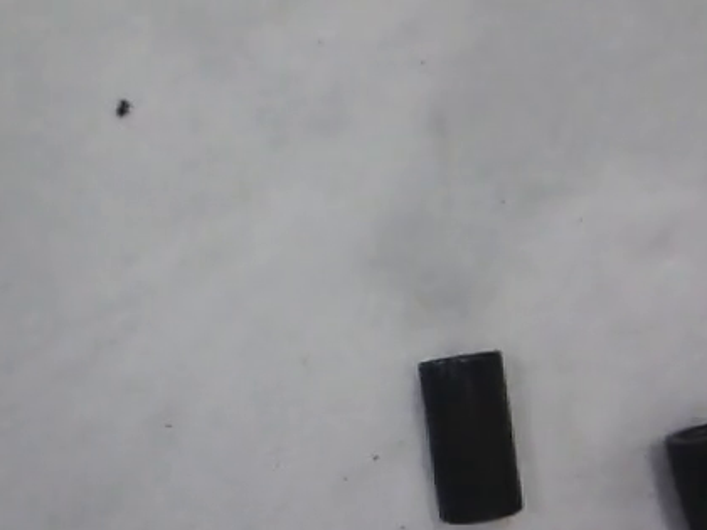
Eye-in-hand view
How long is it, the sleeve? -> I make the sleeve about 3.6 cm.
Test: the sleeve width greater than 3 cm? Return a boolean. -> False
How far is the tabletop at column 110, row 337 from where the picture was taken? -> The depth is 18.6 cm.
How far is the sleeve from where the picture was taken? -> Depth: 17.3 cm.
